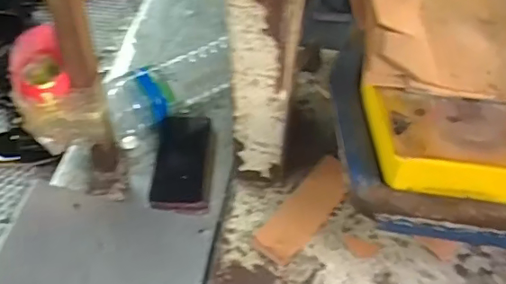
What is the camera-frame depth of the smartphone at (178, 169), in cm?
74.1
